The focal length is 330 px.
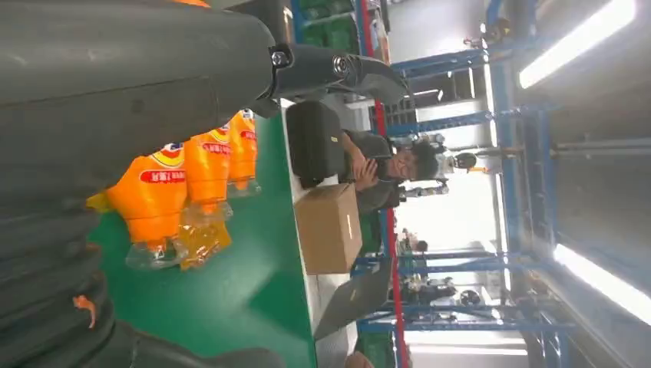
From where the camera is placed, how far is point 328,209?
849 millimetres

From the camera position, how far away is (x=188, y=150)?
0.40 metres

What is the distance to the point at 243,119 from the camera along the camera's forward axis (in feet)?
1.54

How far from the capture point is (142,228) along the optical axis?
33.6 centimetres

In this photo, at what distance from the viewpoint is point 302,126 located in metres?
0.89
